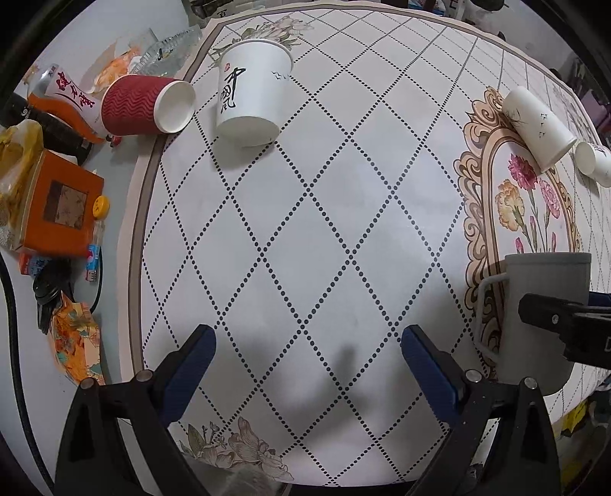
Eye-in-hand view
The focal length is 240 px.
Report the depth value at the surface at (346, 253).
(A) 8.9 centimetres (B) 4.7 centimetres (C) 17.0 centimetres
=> C
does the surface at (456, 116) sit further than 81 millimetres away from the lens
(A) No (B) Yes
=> B
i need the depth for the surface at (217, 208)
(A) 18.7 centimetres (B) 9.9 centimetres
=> A
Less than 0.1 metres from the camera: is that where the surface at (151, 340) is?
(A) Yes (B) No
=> B
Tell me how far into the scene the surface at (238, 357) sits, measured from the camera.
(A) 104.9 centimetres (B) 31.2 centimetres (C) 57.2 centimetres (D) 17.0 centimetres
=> D
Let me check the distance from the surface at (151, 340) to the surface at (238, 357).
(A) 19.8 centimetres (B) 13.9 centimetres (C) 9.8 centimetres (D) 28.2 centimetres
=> C
